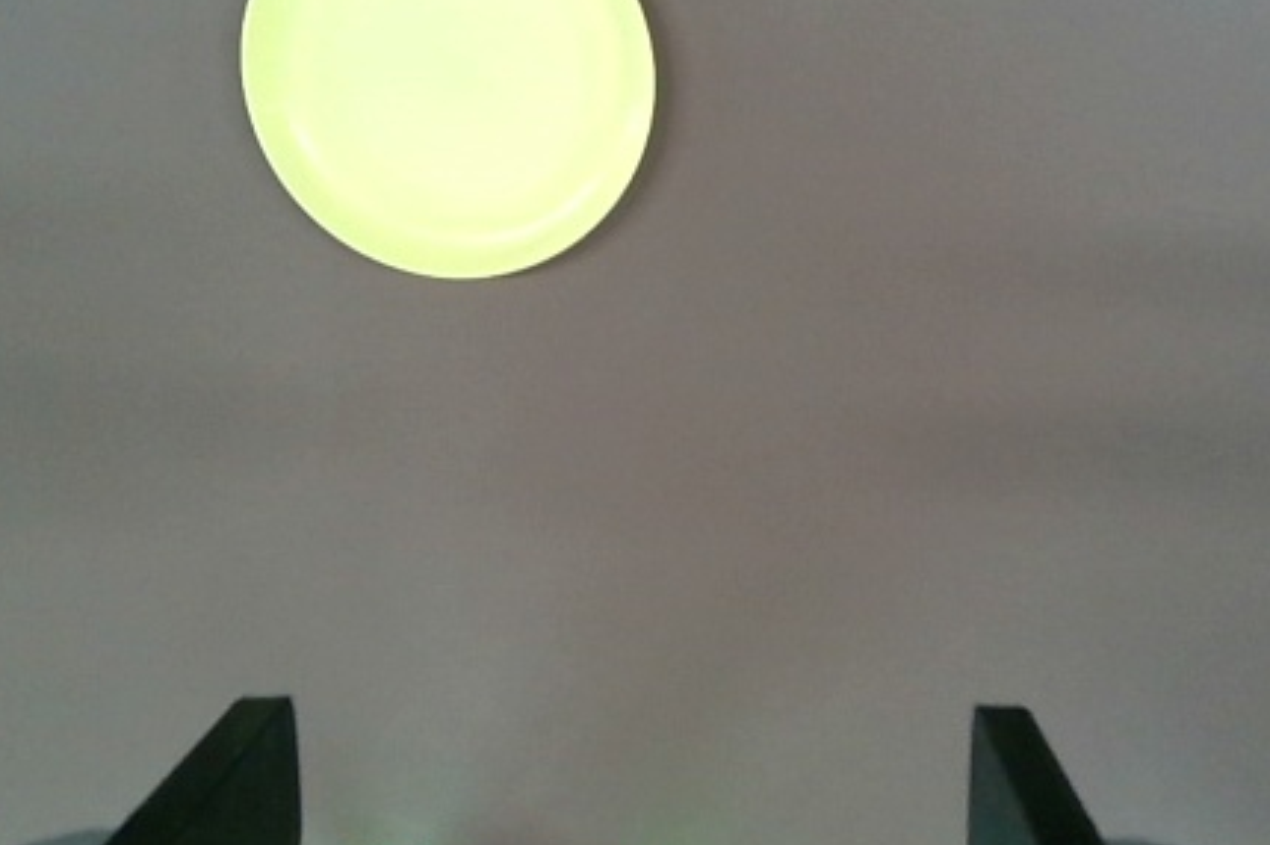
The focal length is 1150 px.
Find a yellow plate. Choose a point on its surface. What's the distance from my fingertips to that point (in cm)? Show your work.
Where the fingertips would meet: pixel (647, 734), depth ≈ 16.4 cm
Yellow plate: pixel (450, 60), depth ≈ 52.4 cm
Ahead = object depth - fingertip depth = 52.4 - 16.4 = 36.0 cm
Right of the fingertips ≈ -11.4 cm
Down from the fingertips ≈ -17.8 cm
Straight-line distance = √(ahead² + right² + down²) = √(36.0² + (-11.4)² + (-17.8)²) = 41.7 cm
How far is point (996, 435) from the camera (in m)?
0.588
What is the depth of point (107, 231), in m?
0.554
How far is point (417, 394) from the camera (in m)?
0.581
